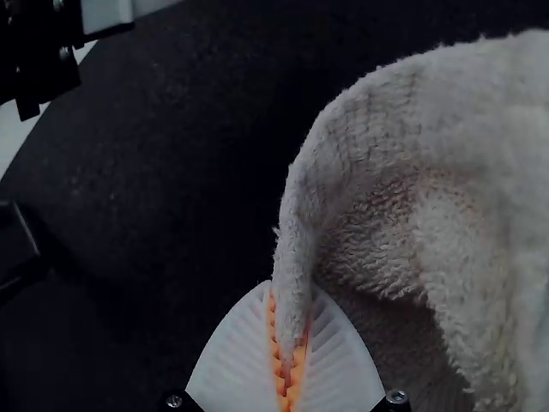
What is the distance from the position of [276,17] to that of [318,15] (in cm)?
2.8

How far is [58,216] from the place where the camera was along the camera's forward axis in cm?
31.1

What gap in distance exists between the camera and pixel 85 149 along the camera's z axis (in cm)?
31.5

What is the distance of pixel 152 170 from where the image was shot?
0.26 metres

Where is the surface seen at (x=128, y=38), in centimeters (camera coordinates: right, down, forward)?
(-12.1, -14.0, 33.5)

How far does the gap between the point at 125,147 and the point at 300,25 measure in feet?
0.44

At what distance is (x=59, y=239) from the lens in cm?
30.2

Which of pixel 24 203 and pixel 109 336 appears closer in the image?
pixel 109 336

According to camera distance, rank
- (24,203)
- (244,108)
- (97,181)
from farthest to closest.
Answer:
1. (24,203)
2. (97,181)
3. (244,108)

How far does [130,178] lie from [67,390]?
144mm

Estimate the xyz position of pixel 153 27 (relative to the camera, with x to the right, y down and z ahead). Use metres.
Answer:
(-0.095, -0.140, 0.318)

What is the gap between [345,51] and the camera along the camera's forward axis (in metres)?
0.21

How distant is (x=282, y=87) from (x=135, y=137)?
0.11m

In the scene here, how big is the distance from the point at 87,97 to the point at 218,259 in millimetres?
208

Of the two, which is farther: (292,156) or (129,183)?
(129,183)

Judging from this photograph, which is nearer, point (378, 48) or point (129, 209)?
point (378, 48)

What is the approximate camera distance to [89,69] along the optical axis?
35.5 cm

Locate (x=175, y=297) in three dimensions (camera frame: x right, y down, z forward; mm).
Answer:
(-52, 41, 227)

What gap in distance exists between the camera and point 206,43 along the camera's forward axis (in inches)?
10.81

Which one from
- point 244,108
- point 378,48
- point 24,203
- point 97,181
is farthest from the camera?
point 24,203

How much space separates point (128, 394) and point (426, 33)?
0.773ft

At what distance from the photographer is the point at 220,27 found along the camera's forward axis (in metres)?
0.27

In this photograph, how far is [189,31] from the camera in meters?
0.29
